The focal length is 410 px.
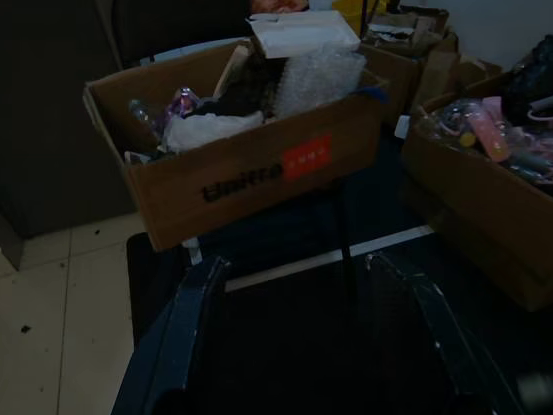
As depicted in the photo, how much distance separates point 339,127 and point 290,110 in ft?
0.29

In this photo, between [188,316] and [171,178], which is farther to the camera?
[171,178]

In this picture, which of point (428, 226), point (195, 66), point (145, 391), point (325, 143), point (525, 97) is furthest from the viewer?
point (428, 226)

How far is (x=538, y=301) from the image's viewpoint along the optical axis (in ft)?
3.00

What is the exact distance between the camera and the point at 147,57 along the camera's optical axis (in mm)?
889

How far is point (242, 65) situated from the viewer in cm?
80.5

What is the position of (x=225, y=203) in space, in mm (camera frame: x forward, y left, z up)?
(692, 86, 6)

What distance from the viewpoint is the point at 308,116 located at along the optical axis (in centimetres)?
65.1

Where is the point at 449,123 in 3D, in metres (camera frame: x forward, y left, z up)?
(0.938, -0.396, 0.192)

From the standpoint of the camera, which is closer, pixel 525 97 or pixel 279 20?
pixel 279 20

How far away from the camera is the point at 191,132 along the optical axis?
24.53 inches

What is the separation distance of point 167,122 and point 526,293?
87.1 cm

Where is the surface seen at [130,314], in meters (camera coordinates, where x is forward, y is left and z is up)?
(1.089, 0.395, -0.290)

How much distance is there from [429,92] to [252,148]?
90.4cm

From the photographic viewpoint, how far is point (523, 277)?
0.92 meters

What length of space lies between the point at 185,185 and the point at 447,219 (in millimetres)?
752

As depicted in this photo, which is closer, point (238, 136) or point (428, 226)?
point (238, 136)

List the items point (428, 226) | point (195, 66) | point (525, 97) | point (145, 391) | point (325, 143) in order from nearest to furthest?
1. point (145, 391)
2. point (325, 143)
3. point (195, 66)
4. point (525, 97)
5. point (428, 226)

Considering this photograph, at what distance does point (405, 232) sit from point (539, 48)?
57.7 cm

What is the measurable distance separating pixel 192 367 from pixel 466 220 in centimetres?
105.1

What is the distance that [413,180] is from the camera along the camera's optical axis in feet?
3.74

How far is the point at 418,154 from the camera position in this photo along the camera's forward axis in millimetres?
1046

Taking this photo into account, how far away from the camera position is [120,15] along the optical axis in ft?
2.81
